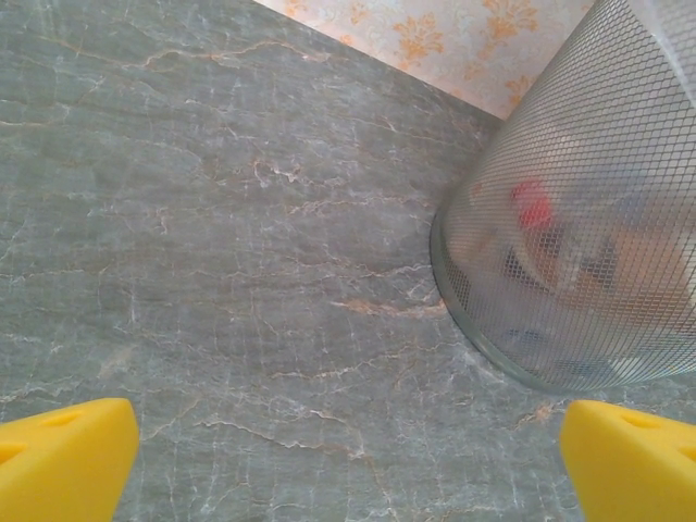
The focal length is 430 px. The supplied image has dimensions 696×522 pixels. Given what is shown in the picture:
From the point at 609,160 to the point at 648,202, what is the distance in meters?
0.033

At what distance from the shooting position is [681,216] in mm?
201

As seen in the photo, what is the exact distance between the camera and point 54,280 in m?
0.258

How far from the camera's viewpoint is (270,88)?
1.320 ft

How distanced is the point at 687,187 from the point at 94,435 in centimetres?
24.8

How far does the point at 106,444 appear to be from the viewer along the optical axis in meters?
0.083

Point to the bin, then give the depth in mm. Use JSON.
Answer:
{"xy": [609, 163], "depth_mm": 233}

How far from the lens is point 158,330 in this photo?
264 millimetres

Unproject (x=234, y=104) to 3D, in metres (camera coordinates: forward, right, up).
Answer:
(0.377, -0.096, 0.139)

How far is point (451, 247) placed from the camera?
1.161 ft

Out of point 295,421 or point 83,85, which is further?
point 83,85

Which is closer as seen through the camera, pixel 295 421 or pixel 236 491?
pixel 236 491

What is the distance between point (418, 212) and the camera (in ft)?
1.275

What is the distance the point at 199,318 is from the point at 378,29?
0.376m

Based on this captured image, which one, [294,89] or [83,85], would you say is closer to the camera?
[83,85]

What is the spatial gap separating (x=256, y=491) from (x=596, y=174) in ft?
0.864

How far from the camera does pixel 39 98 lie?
31.4cm

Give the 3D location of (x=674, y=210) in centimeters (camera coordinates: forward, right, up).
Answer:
(20.3, 15.9, 2.5)
